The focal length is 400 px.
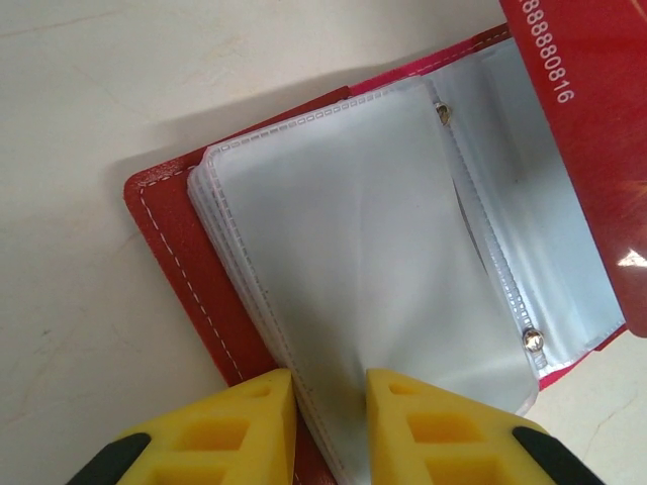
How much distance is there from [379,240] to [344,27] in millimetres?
58

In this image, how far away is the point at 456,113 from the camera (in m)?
0.109

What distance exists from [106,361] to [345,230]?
6.0 centimetres

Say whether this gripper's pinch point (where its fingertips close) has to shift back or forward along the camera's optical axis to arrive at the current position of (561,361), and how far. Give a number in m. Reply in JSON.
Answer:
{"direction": "forward", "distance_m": 0.025}

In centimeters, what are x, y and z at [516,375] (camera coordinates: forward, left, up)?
(10.5, -5.1, -3.6)

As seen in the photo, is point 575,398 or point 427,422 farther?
point 575,398

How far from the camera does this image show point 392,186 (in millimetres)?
94

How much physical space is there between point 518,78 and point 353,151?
0.208 feet

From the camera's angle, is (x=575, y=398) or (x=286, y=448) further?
(x=575, y=398)

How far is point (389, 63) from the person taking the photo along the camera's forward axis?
0.356 feet

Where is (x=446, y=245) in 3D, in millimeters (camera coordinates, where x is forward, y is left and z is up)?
(99, -31, -1)

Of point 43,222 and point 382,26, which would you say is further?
point 382,26

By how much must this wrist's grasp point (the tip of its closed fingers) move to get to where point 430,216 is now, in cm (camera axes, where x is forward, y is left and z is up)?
(0.4, -2.4, 4.1)

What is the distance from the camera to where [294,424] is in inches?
3.51

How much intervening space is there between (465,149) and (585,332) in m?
0.069

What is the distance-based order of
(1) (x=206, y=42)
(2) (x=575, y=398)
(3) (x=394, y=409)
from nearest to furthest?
(3) (x=394, y=409) < (1) (x=206, y=42) < (2) (x=575, y=398)

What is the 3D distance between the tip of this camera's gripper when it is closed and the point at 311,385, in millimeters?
7

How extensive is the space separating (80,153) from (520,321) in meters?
0.120

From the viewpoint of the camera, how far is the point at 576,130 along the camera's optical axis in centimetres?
8.4

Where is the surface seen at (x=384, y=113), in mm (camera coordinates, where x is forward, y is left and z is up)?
(93, -14, 30)

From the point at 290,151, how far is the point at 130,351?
0.185 ft

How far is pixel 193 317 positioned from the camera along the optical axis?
0.292ft

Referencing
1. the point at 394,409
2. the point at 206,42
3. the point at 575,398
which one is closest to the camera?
the point at 394,409

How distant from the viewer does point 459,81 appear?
110 millimetres

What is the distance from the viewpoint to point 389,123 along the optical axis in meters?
0.093

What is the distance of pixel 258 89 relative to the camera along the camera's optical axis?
0.097 m

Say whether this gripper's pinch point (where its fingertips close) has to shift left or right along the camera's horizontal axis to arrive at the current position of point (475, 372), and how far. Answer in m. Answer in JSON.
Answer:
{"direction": "right", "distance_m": 0.037}
